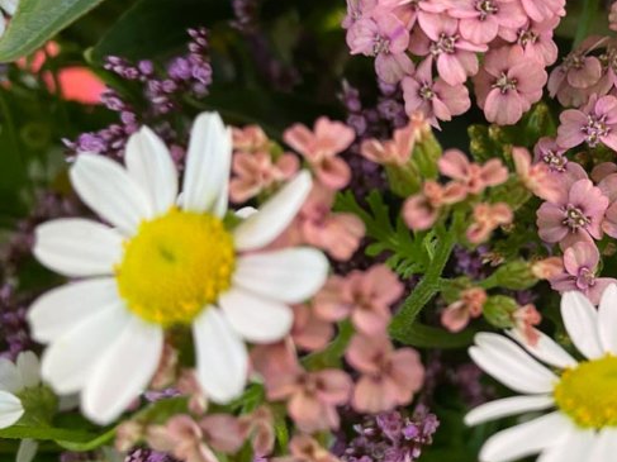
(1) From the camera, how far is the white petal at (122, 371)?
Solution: Around 4.5 inches
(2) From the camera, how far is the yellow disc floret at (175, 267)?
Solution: Around 4.6 inches
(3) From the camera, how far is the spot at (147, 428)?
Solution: Around 4.6 inches
